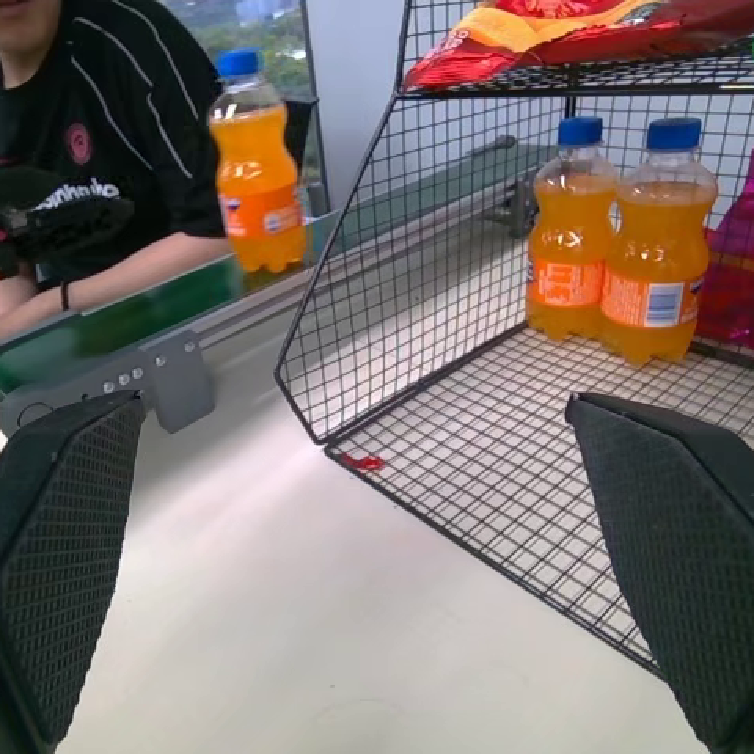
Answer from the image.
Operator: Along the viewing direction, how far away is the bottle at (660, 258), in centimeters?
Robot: Approximately 39.3 centimeters.
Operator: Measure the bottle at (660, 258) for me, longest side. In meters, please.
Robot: Approximately 0.157 meters.
